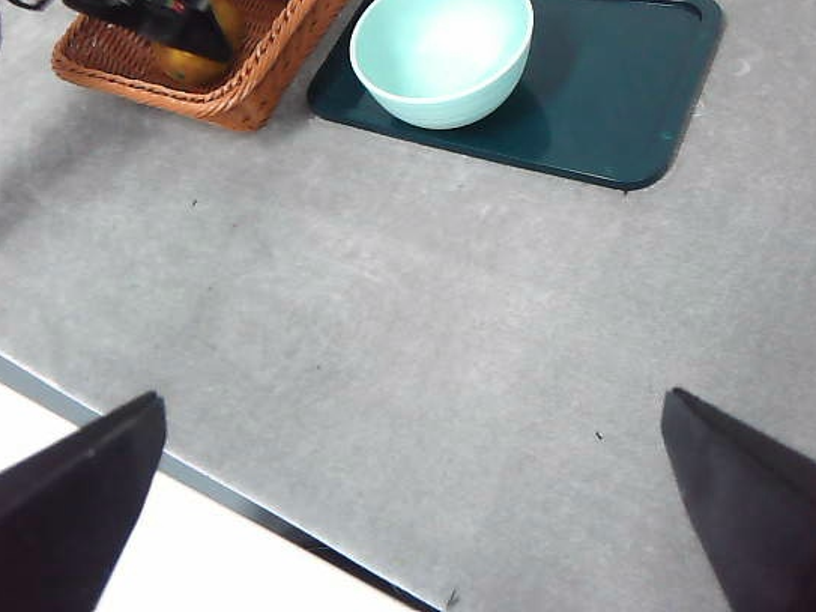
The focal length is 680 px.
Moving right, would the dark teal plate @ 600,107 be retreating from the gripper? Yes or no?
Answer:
Yes.
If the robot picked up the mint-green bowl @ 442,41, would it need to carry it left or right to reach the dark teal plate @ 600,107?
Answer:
Right.
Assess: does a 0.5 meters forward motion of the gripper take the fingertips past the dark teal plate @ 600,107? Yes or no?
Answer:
Yes.
